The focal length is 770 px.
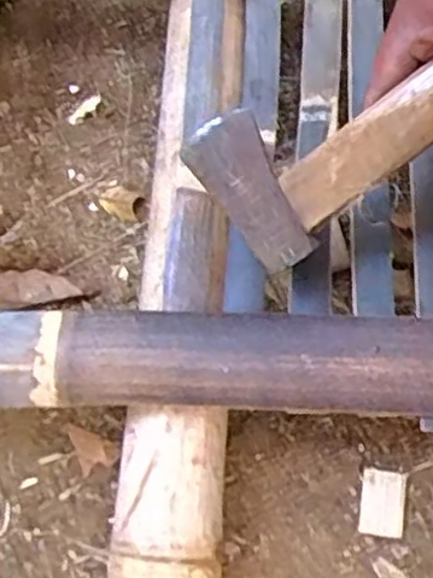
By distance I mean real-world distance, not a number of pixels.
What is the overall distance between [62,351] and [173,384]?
62 millimetres

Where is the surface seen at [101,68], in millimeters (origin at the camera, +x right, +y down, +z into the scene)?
(-87, -167, 580)

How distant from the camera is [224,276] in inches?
18.29

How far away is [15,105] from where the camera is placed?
579mm

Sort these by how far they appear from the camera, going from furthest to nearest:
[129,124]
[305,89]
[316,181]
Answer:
[129,124] > [305,89] > [316,181]

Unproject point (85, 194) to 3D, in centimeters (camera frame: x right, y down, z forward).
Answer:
(-9.3, -6.8, 55.7)

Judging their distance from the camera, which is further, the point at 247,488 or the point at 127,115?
the point at 127,115

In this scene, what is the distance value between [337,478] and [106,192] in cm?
24.9

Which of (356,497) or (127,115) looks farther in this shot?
(127,115)

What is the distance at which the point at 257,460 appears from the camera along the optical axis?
492 millimetres

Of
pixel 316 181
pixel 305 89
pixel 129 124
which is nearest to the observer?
pixel 316 181

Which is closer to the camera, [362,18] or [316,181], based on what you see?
[316,181]

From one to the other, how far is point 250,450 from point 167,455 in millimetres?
71

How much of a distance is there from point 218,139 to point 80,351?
13.7 centimetres

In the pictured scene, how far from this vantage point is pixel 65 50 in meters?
0.587

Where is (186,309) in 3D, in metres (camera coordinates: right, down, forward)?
(-0.017, 0.011, 0.454)

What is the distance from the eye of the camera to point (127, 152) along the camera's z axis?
56.6cm

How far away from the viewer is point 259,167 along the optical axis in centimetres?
41.0

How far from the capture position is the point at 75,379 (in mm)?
433

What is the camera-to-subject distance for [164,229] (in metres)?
0.479

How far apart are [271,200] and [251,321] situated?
0.069 metres

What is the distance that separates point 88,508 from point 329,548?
0.146 metres

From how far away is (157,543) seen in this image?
16.86 inches
